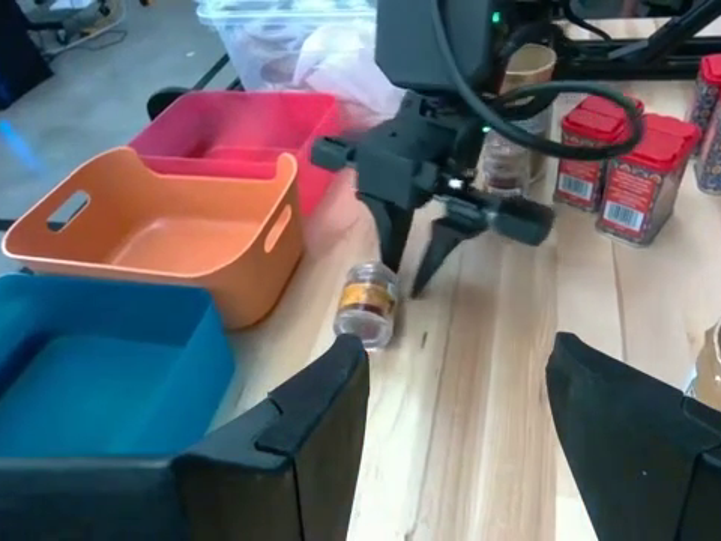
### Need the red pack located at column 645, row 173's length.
100 mm

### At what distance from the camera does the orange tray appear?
465 mm

